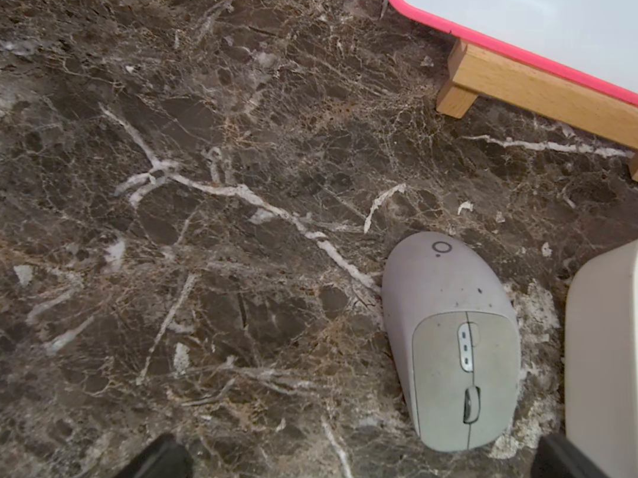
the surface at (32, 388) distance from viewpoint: 19.4 cm
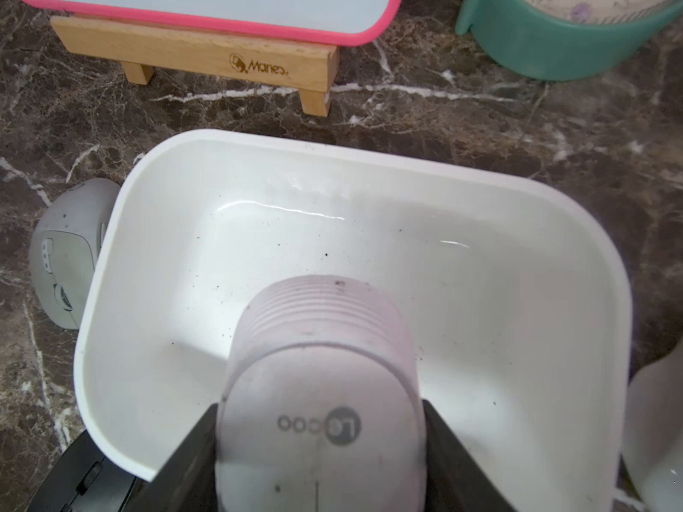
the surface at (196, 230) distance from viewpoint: 20.1 cm
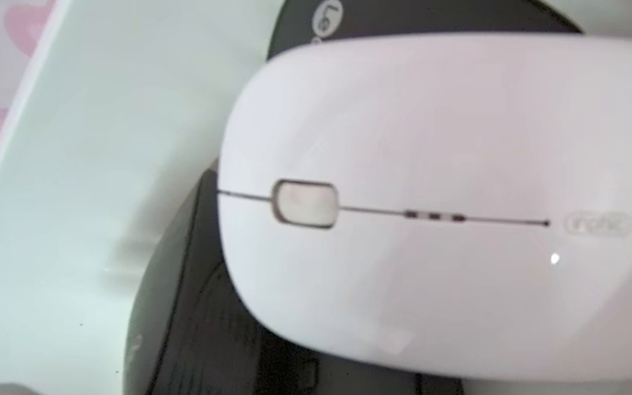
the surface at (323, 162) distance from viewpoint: 9.8 cm
